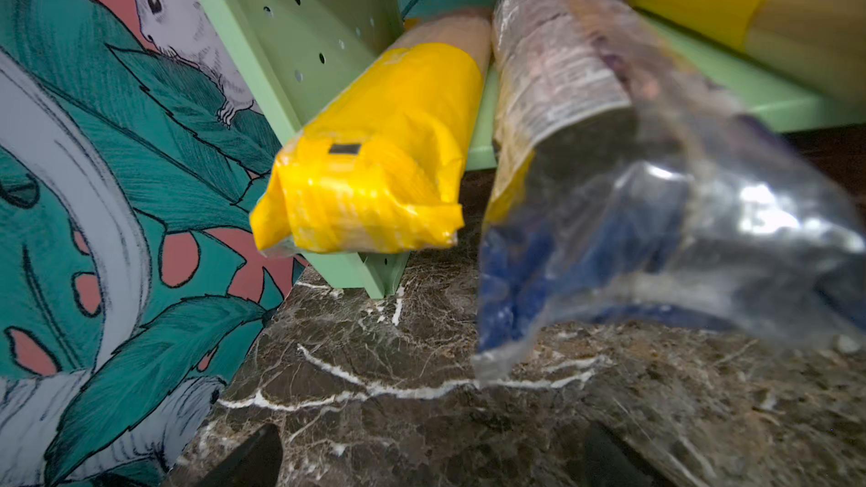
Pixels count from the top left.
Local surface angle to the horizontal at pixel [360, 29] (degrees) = 90 degrees
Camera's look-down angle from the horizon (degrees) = 39 degrees
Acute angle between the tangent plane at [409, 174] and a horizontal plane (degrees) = 58 degrees
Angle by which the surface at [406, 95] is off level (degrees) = 22 degrees
